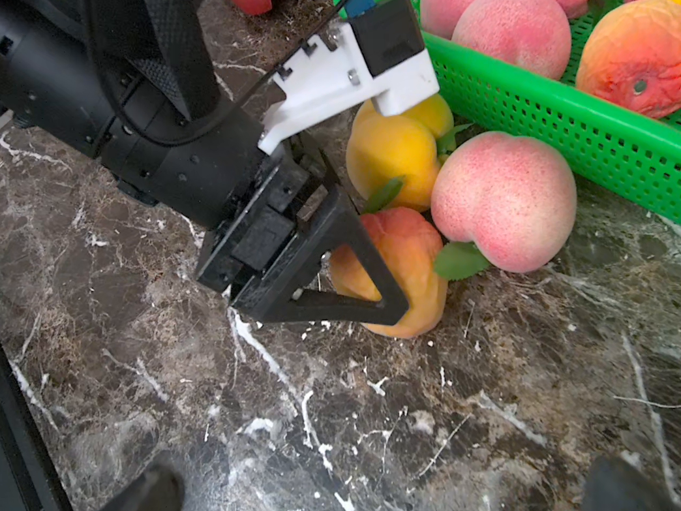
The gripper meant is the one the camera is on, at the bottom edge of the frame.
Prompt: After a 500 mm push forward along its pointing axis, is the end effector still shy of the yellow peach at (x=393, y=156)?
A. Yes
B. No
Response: B

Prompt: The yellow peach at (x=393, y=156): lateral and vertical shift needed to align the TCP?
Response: 2 mm to the right / 4 mm up

